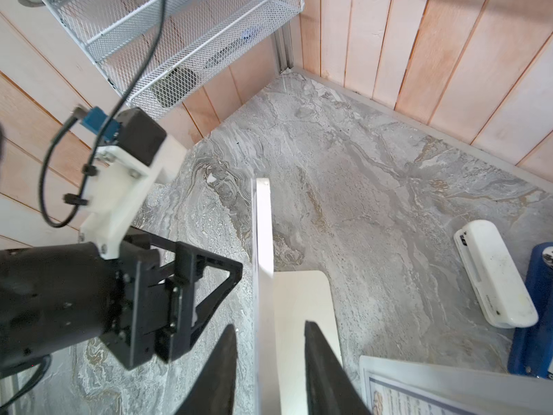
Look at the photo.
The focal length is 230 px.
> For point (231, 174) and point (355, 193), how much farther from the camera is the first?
0.071 meters
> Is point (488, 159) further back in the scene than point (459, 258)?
yes
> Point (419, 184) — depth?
0.352 meters
